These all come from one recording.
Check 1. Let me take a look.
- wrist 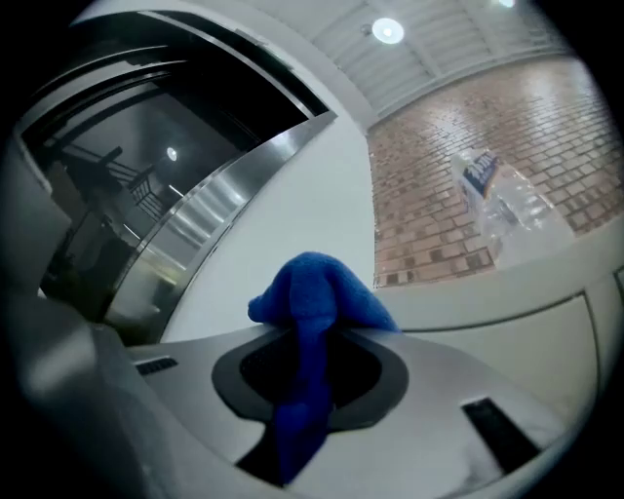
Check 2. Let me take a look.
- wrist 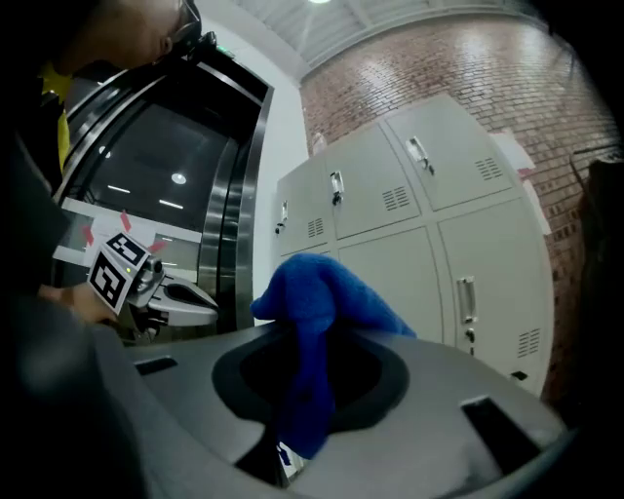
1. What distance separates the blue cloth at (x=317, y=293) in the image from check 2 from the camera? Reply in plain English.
The depth is 3.5 inches.
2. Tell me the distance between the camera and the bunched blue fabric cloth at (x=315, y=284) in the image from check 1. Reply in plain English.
Looks like 3.5 inches.
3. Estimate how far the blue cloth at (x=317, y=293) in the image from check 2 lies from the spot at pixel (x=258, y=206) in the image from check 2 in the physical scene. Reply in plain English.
27.7 inches or so.
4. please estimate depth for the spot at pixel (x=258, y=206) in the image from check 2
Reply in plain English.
Depth: 27.2 inches.
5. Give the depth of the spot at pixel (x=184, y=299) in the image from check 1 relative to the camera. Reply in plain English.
About 5.8 inches from the camera.
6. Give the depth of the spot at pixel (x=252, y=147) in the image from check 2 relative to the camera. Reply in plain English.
The spot at pixel (x=252, y=147) in the image from check 2 sits about 28.5 inches away.
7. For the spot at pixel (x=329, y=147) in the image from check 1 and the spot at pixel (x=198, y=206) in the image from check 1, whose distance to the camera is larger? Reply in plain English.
The spot at pixel (x=329, y=147) in the image from check 1 is deeper.
